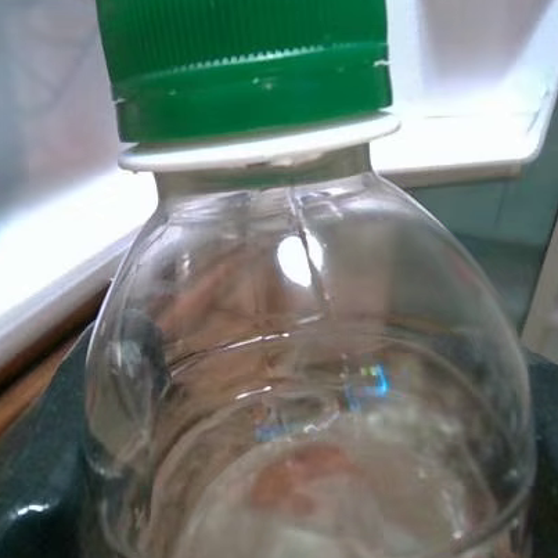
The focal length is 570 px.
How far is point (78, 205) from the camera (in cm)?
52.8
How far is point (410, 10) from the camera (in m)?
0.599
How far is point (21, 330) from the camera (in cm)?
37.9
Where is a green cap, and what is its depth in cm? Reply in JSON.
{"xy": [225, 45], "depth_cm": 5.6}
